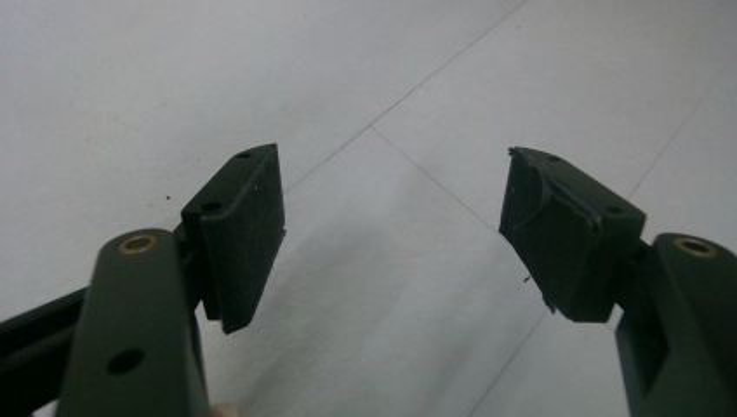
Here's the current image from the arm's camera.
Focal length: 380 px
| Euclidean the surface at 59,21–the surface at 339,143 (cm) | 14 |
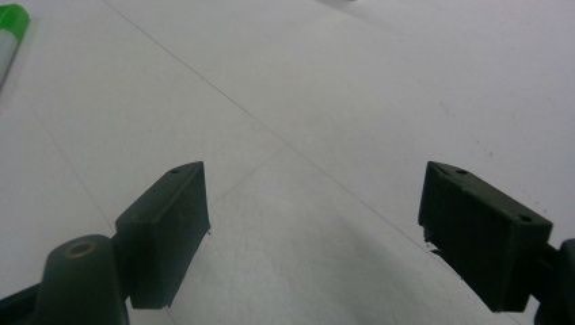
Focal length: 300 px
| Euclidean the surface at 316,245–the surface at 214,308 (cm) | 5 |
